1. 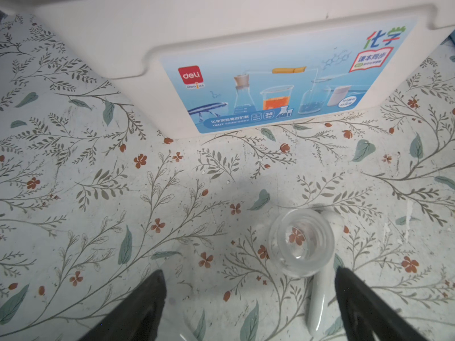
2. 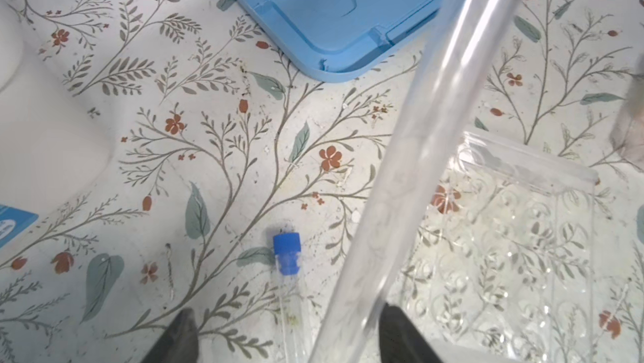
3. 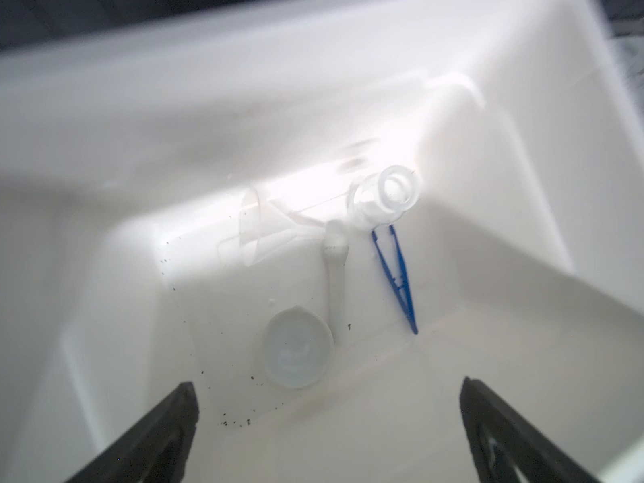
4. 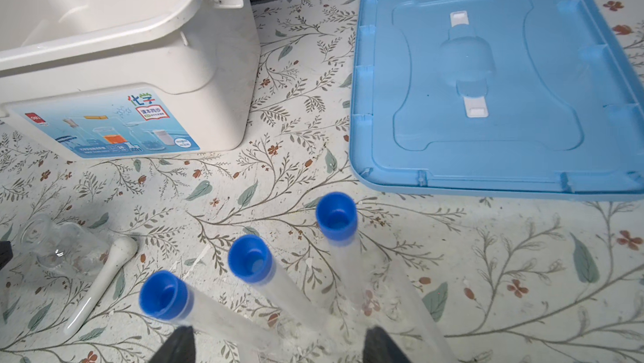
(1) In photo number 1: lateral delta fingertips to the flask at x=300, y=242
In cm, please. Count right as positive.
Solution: 5.1
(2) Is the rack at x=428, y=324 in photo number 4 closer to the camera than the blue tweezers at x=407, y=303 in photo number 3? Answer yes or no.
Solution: yes
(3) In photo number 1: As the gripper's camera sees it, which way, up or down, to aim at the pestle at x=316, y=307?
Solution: down
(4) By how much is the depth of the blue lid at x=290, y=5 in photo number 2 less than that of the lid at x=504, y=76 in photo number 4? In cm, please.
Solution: 4.7
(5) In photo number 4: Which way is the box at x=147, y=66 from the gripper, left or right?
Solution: left
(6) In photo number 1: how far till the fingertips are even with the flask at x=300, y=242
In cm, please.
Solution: 7.7
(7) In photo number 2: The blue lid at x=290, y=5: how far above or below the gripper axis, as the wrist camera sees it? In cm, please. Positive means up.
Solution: 5.3
